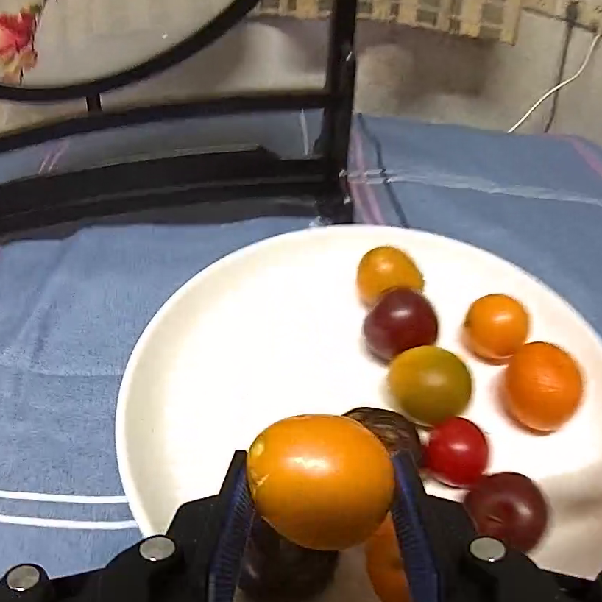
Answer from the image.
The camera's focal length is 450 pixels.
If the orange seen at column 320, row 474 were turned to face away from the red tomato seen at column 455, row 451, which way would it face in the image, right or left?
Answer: left
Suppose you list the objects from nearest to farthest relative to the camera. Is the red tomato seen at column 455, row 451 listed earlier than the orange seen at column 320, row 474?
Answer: no
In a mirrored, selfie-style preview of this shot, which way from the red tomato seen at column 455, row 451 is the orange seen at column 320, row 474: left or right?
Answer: right
